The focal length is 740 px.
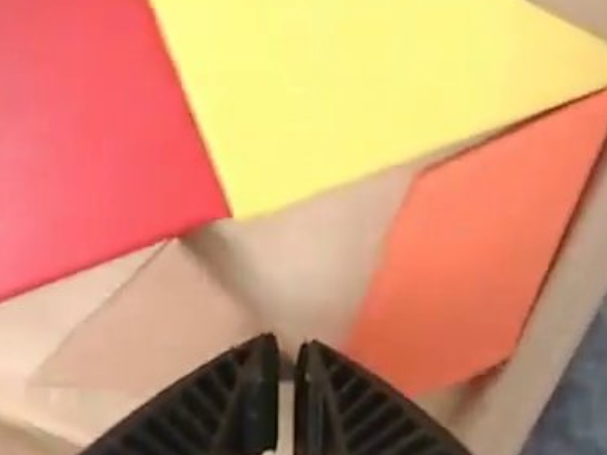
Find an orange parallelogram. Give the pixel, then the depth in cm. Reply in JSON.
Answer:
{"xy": [485, 246], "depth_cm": 11.8}

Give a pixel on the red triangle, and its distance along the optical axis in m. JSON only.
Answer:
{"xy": [36, 179], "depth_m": 0.113}

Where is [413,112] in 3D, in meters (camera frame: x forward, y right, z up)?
(0.113, 0.017, 0.018)

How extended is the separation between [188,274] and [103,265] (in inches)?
0.56

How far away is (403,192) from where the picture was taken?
122 mm

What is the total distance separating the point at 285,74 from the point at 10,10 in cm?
4.1

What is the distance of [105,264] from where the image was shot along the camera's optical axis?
122mm

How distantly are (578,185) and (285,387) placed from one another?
0.058 metres

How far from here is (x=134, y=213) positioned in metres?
0.115

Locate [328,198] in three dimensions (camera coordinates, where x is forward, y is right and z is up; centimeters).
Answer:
(12.1, 0.4, 0.5)

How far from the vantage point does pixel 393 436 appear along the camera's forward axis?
0.097 m

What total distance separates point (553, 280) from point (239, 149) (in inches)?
2.15

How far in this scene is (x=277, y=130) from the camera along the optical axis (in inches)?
4.44

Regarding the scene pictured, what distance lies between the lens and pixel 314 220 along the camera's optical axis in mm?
122

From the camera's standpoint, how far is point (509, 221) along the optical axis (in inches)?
4.62

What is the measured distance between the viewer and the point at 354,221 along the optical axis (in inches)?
4.82

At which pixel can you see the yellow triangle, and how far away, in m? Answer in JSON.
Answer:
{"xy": [329, 33], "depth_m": 0.110}
